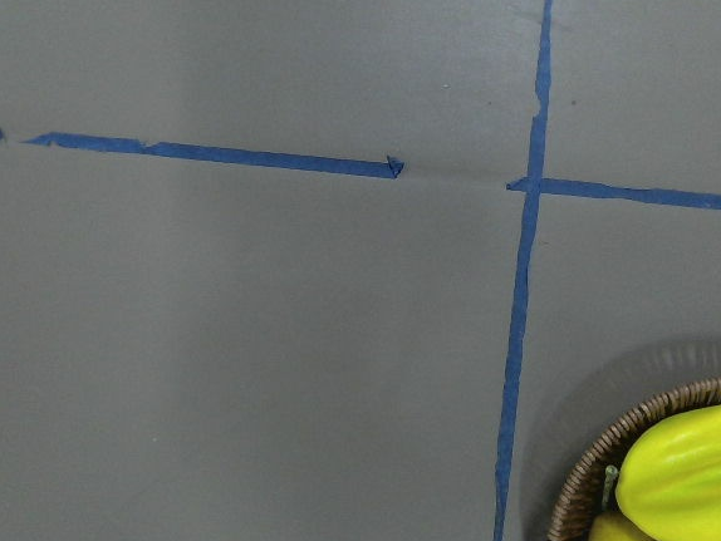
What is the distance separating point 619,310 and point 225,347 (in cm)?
26.0

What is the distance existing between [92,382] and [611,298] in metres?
0.351

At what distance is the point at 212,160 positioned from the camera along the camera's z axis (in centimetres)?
39.7

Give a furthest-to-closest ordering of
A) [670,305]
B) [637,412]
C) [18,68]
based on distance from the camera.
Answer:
1. [18,68]
2. [670,305]
3. [637,412]

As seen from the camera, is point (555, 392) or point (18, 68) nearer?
point (555, 392)

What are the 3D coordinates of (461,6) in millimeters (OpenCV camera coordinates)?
(68, -177, 390)

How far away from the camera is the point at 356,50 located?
0.393 m

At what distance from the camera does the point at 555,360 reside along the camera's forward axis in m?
0.376

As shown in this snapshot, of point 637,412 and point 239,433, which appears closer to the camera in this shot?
point 637,412

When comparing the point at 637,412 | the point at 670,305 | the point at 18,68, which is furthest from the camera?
the point at 18,68

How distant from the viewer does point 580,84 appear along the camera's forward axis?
1.254 feet

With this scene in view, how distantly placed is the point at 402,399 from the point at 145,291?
0.189 m

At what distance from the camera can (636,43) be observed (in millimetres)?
381

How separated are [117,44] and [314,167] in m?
0.165

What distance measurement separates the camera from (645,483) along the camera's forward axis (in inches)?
12.34

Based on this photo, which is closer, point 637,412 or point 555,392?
point 637,412

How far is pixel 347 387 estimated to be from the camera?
385mm

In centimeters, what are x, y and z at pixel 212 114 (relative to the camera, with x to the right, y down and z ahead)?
(-10.1, -10.7, 39.8)

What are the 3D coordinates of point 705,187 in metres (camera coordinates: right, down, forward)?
(0.223, -0.054, 0.374)

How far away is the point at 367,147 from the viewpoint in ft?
1.280

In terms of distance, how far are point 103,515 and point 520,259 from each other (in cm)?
32.9

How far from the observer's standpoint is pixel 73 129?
1.327 feet

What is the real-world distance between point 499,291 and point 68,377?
0.298m
